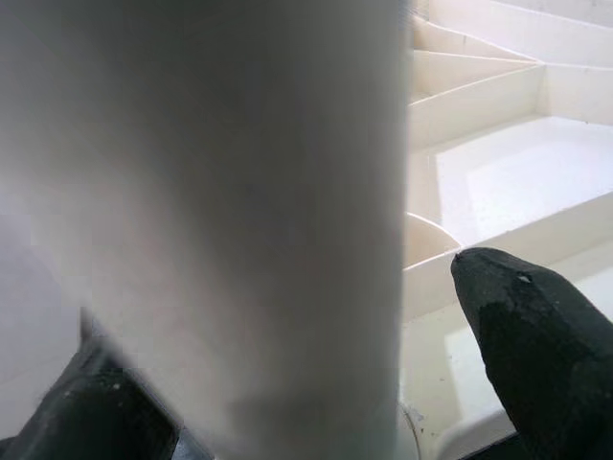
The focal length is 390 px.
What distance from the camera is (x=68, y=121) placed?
0.068m

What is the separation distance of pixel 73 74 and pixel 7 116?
0.016 m

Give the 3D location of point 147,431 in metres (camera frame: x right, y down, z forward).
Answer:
(-0.028, 0.035, 0.067)

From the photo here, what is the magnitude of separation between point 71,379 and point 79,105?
0.046 meters

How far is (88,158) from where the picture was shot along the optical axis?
70 mm

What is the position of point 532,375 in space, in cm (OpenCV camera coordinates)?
(4.0, 2.7, 7.0)

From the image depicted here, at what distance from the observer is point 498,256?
8.9 centimetres

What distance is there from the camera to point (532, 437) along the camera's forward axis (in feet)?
0.225

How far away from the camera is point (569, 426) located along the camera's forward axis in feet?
0.203

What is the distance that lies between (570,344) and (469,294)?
0.026 meters

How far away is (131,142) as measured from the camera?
0.069 meters

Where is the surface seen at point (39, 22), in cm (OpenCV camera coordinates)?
(-4.5, -3.4, 6.5)

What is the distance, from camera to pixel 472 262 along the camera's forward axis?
0.297ft

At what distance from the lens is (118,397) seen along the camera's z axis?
6.2 centimetres

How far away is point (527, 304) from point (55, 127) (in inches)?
3.50

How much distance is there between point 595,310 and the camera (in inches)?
2.61

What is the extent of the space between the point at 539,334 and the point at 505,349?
0.40 inches
